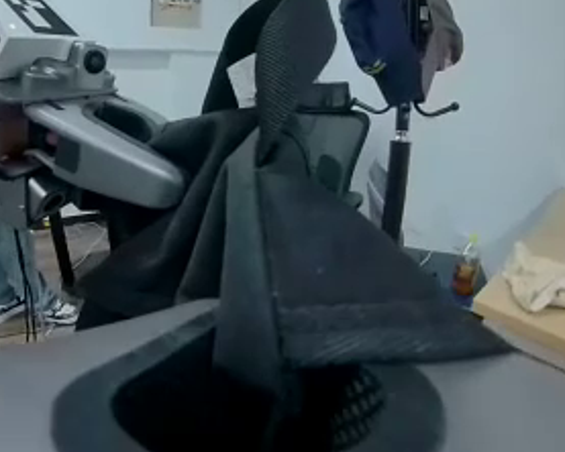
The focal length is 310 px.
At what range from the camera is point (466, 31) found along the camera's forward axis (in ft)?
3.689

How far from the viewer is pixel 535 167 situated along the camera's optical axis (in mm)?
1098

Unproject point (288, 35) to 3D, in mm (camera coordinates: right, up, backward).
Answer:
(4, 87, -123)

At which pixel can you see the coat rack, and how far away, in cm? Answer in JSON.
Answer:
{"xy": [402, 23], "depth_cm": 49.3}

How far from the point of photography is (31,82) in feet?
0.450

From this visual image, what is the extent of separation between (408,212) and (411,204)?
0.172ft

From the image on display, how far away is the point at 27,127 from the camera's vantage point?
5.95 inches

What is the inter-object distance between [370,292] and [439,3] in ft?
2.231

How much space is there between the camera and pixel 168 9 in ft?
6.655

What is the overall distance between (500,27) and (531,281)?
3.887ft

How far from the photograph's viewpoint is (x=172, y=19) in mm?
2081

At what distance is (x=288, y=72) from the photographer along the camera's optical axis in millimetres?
128

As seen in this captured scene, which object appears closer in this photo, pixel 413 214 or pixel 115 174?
pixel 115 174

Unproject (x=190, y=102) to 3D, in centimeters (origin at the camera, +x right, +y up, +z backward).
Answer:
(-80.3, 105.3, -244.2)

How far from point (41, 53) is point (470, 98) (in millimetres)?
1574

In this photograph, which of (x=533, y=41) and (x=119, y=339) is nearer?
(x=119, y=339)

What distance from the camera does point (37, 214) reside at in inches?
6.86

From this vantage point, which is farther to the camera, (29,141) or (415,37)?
(415,37)
